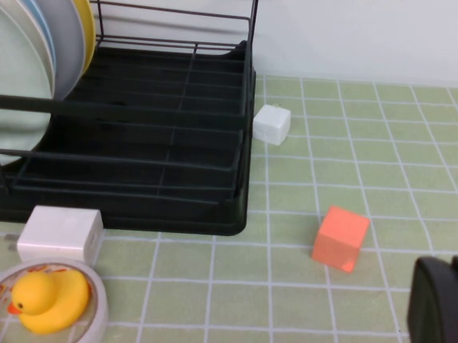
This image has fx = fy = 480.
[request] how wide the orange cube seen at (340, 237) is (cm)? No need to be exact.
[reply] about 4 cm
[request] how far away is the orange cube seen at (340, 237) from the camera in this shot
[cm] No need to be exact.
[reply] about 40 cm
